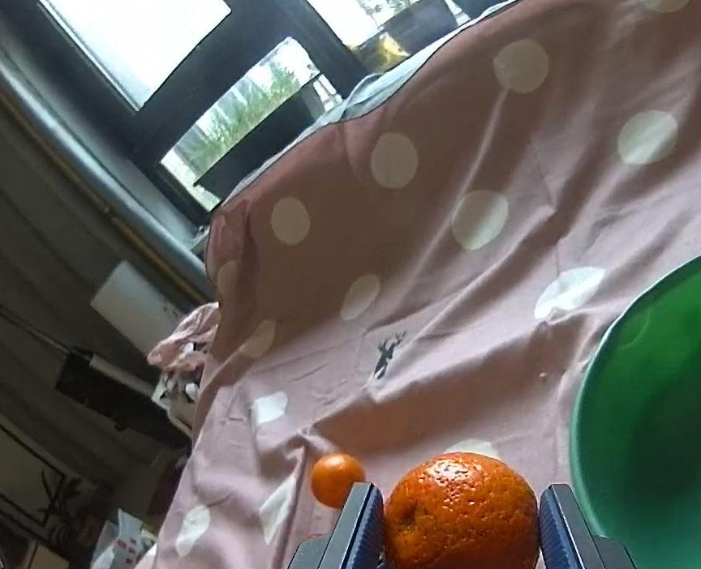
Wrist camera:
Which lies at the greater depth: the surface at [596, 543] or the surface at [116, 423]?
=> The surface at [116, 423].
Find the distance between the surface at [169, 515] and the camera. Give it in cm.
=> Roughly 61.9 cm.
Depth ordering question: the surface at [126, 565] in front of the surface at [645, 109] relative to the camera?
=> No.
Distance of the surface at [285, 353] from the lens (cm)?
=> Roughly 69.7 cm.
